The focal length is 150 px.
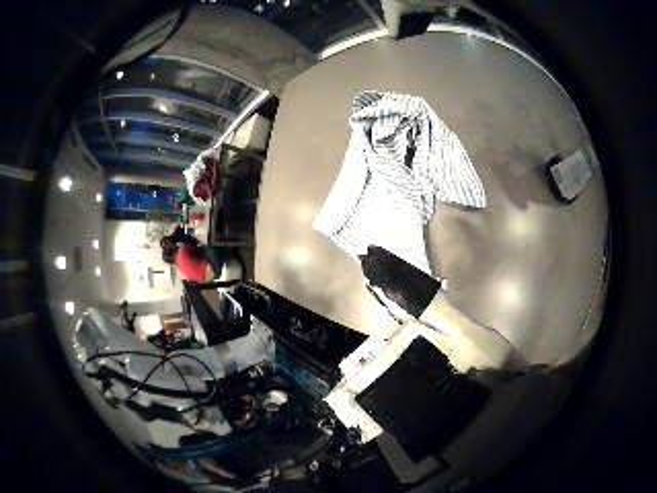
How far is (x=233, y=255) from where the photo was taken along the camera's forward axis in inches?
76.58

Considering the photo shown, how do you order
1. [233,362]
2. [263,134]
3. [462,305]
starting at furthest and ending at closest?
[263,134], [233,362], [462,305]

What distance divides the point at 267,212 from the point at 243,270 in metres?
1.719

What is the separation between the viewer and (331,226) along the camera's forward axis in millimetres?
343

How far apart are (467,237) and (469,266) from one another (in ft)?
0.159

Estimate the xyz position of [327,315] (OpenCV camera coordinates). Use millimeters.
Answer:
(0, 180, 365)

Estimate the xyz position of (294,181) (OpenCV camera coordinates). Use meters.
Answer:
(-0.101, -0.188, 0.451)

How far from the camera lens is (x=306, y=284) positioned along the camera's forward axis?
40.8cm

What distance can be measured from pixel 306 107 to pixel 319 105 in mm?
61

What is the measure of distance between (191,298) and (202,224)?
896 mm

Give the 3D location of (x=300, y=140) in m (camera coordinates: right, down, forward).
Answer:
(-0.087, -0.331, 0.442)

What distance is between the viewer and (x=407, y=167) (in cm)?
23.4

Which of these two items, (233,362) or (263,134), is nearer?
(233,362)

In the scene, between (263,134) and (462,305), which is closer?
(462,305)

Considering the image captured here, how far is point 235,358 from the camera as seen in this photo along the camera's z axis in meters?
0.333

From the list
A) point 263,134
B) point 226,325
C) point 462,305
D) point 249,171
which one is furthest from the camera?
point 249,171

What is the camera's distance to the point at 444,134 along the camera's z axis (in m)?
0.194

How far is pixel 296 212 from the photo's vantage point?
0.440 meters

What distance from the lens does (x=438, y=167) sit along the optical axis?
7.75 inches

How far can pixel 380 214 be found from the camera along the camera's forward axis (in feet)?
0.945

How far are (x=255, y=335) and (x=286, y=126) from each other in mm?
755

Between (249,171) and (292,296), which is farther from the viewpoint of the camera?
(249,171)

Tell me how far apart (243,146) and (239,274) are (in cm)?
154.8
